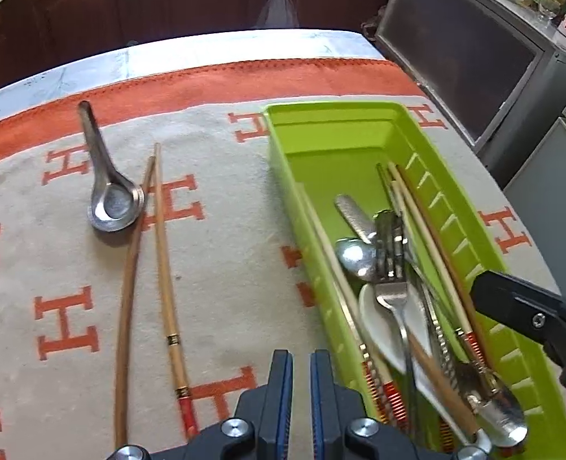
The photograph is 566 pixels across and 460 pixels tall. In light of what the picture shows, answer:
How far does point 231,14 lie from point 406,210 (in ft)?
2.97

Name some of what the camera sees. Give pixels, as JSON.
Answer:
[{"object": "orange-bordered tabletop", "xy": [3, 261]}]

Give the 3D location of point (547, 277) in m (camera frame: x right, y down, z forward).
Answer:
(0.232, 0.036, 0.238)

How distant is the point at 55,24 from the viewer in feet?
2.26

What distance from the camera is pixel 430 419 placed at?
165 millimetres

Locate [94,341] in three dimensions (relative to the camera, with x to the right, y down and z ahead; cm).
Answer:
(-11.5, 6.4, 18.0)

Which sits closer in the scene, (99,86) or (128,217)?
(128,217)

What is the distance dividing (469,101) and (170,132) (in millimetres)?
678

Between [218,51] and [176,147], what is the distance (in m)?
0.19

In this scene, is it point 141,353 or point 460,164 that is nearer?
point 141,353

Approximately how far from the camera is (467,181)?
28.9cm

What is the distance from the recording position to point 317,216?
24.3cm

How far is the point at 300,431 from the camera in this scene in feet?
0.54

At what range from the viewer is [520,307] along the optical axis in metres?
0.10

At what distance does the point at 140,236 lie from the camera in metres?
0.22

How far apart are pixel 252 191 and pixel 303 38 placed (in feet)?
0.97

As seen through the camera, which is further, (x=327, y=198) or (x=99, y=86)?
(x=99, y=86)

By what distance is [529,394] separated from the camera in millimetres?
155
